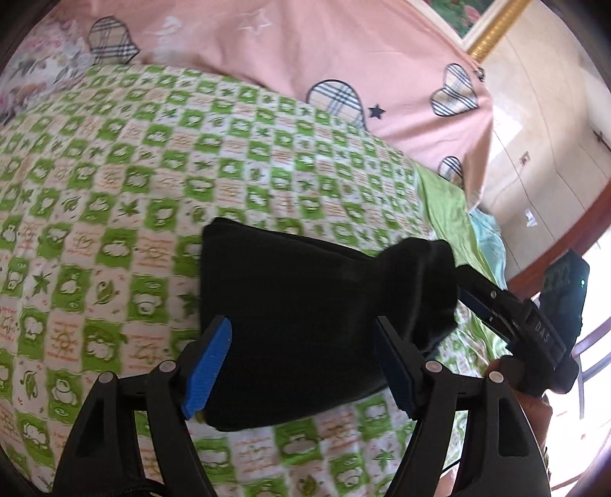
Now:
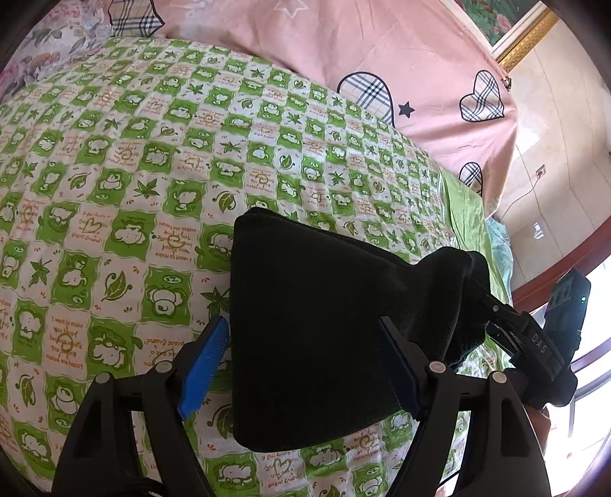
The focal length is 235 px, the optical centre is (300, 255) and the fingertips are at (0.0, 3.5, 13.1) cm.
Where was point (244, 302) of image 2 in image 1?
[213, 302]
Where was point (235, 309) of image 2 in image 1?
[204, 308]
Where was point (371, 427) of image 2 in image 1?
[345, 417]
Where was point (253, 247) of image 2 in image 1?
[216, 252]
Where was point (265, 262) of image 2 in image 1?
[226, 264]
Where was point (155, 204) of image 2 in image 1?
[137, 221]
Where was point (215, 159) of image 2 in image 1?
[188, 177]
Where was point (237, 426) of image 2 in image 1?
[209, 412]
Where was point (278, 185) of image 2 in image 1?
[247, 196]
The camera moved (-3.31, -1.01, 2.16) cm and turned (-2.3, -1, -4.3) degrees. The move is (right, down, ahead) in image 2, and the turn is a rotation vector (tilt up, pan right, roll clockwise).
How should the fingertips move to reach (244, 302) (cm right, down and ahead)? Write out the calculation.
Same point in image 1: (213, 302)
Lens distortion: too large to triangulate
Estimated depth ≈ 14.8 cm
Right of the camera ≈ -3.6 cm
Down from the camera ≈ 3.1 cm
Offset = (right, down, depth) - fingertips = (-3.6, 3.1, 14.8) - (0.0, 3.5, 13.1) = (-3.6, -0.4, 1.7) cm
Would the fingertips close on that exact spot? no
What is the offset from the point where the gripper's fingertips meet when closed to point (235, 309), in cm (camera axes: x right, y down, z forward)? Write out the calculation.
Same point in image 1: (204, 308)
Lens distortion: too large to triangulate
Estimated depth ≈ 14.7 cm
Right of the camera ≈ -4.3 cm
Down from the camera ≈ 3.5 cm
Offset = (right, down, depth) - fingertips = (-4.3, 3.5, 14.7) - (0.0, 3.5, 13.1) = (-4.3, 0.0, 1.6) cm
Would the fingertips close on that exact spot? no
